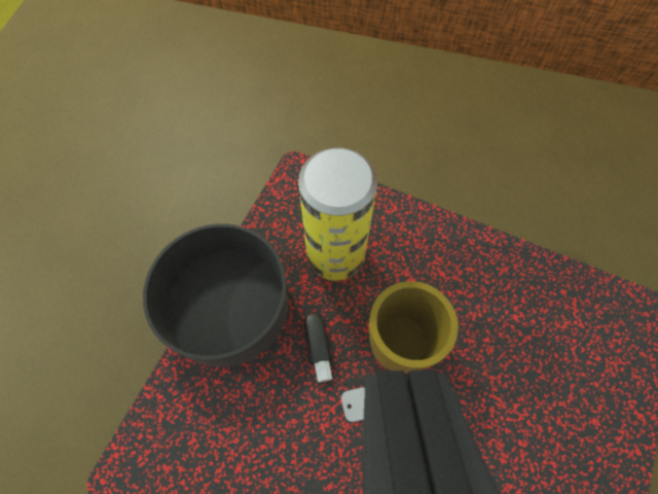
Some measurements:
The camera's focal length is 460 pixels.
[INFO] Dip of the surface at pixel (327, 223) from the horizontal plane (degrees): 90
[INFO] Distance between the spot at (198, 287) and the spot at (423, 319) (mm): 197
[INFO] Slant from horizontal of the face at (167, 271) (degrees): 87
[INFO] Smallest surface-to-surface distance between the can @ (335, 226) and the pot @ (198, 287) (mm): 25
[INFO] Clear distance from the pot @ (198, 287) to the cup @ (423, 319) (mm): 68
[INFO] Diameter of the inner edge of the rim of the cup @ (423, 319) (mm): 54
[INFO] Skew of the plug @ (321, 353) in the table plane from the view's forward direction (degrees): 11
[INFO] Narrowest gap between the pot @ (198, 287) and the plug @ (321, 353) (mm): 17
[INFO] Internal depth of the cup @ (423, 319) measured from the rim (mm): 63
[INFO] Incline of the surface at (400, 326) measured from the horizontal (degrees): 0
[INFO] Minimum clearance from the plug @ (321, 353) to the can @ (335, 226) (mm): 33
